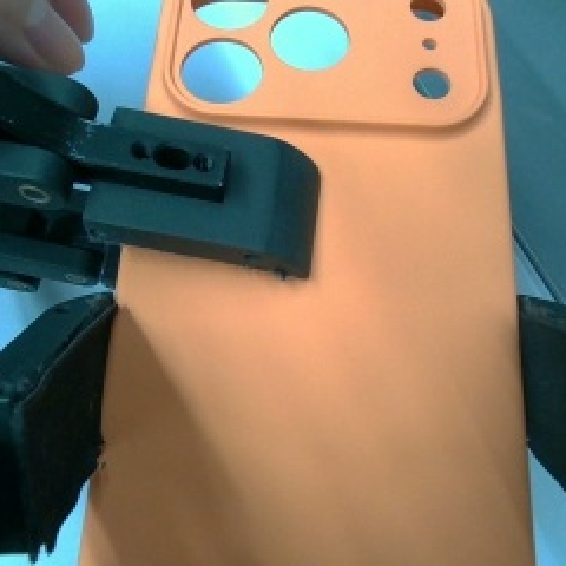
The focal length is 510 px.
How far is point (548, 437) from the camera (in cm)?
8.0
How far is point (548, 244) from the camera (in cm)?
17.1
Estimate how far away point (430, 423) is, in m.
0.083
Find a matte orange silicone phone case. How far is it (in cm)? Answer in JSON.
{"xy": [312, 406], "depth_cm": 8.2}
